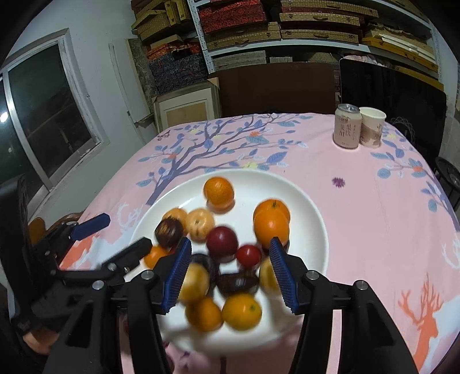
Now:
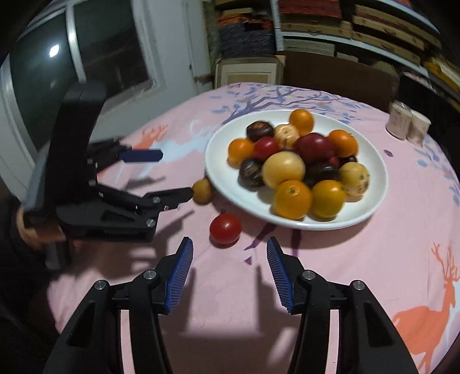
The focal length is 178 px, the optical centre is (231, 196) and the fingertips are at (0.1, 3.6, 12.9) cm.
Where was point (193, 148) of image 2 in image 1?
[120, 248]
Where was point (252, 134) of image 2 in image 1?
[161, 239]
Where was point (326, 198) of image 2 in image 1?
[234, 321]
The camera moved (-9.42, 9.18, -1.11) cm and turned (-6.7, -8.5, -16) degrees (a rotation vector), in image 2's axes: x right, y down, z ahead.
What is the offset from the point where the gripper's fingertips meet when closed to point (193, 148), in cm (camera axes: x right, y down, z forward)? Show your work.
In image 1: (120, 248)
Lens distortion: too large to triangulate
Depth by eye ≈ 31.0 cm
Right of the camera ≈ -7.0 cm
Down from the camera ≈ -8.8 cm
From the fingertips = (right, down, depth) - fingertips = (-7.0, -8.8, 31.0) - (0.1, 3.6, 12.9) = (-7.1, -12.4, 18.1) cm
Would the fingertips close on that exact spot? no
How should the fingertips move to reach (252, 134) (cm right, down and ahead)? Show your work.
In image 1: (161, 239)
Lens distortion: too large to triangulate
Depth by eye ≈ 22.8 cm
Right of the camera ≈ 2.9 cm
Down from the camera ≈ -8.4 cm
From the fingertips = (right, down, depth) - fingertips = (2.9, -8.4, 22.8) - (0.1, 3.6, 12.9) = (2.8, -12.0, 9.9) cm
Would the fingertips close on that exact spot? no
